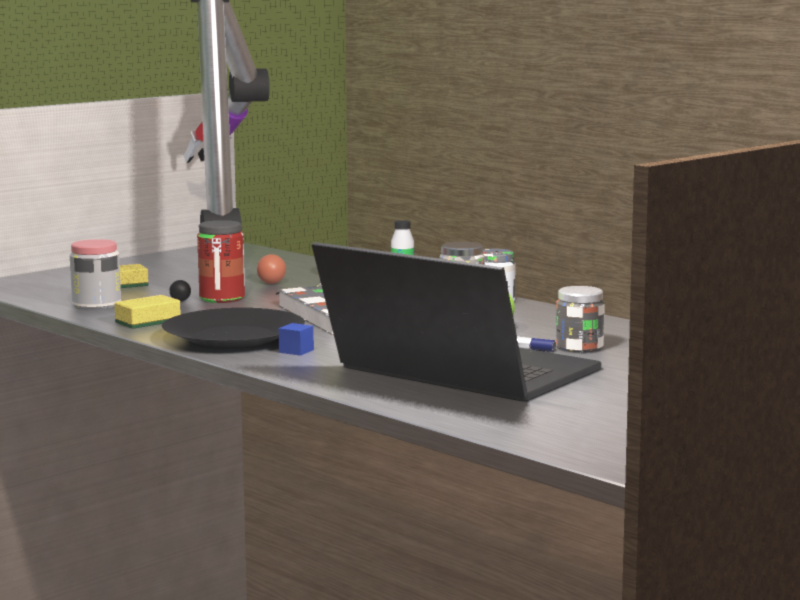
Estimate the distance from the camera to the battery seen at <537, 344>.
It's 247 centimeters away.

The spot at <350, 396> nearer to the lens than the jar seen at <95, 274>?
Yes

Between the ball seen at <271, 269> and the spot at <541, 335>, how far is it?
About 63 centimeters, straight-line.

